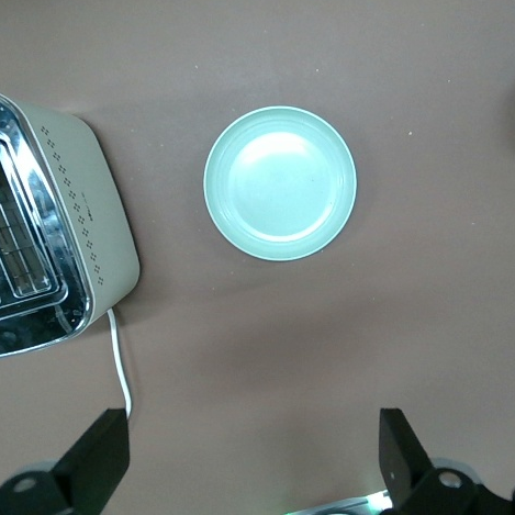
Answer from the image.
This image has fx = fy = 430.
[request] How far is the plate near [280, 179] from the end of the gripper fingers?
[reply] 17.2 inches, roughly.
[request] What distance is the toaster near [31, 246] from the robot's fingertips?
[reply] Something like 14.1 inches.
